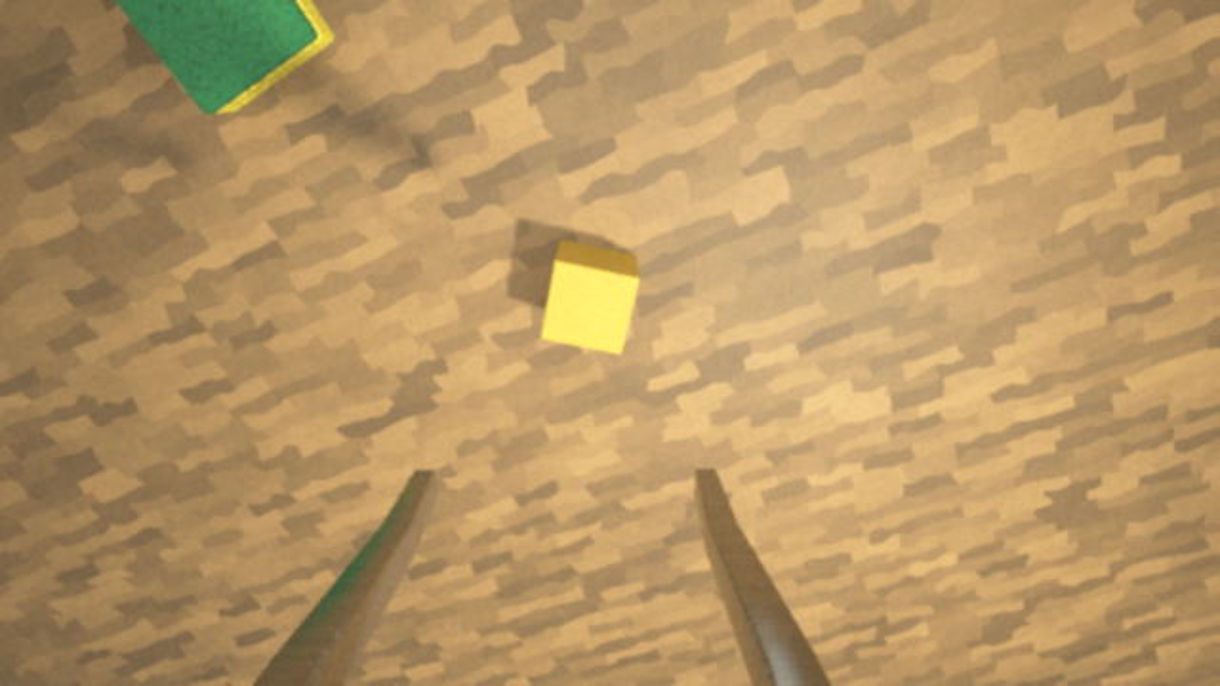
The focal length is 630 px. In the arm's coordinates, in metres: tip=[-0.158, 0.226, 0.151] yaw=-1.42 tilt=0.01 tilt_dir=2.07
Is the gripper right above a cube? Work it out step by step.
Cube: at (589, 298)
Spot straight below the gripper: (586, 305)
Error right in the picture ~ 0.002 m
Error up in the picture ~ 0.004 m
Picture right, in the arm's axes = (cos(yaw), sin(yaw)) = (cos(-1.42), sin(-1.42)) = (0.150, -0.989)
Picture up, in the arm's axes = (-sin(yaw), cos(yaw)) = (0.989, 0.150)
Move = error right * picture right + error up * picture up = 0.002 * (0.150, -0.989) + 0.004 * (0.989, 0.150) = (0.004, -0.001) m
New position = tip + move = (-0.158, 0.226) + (0.004, -0.001) = (-0.154, 0.225) m
Distance to move = sqrt(0.004**2 + (-0.001)**2) = 0.004 m
Lined up (within 0.02 m)? 0.004 < 0.02, so yes
